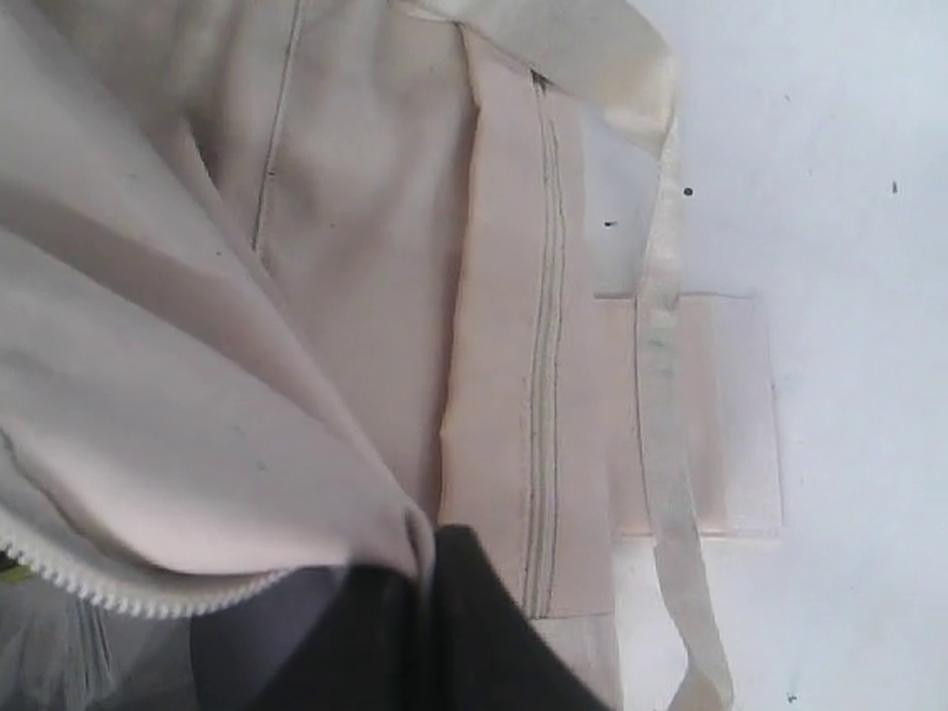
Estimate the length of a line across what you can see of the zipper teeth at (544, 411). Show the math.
Physical size: about 17.8 cm
Edges: (541, 617), (550, 117)
Size in the image = sqrt((550 - 541)^2 + (617 - 117)^2) = 500 px
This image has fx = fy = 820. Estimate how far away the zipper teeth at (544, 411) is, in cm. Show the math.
Distance = focal length * physical size / size in the image = 820 * 17.8 / 500 = 29.2 cm
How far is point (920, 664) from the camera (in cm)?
34.7
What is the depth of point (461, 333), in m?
0.278
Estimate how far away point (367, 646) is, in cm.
8.4
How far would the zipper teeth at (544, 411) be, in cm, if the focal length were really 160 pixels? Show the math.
Distance = focal length * physical size / size in the image = 160 * 17.8 / 500 = 5.7 cm
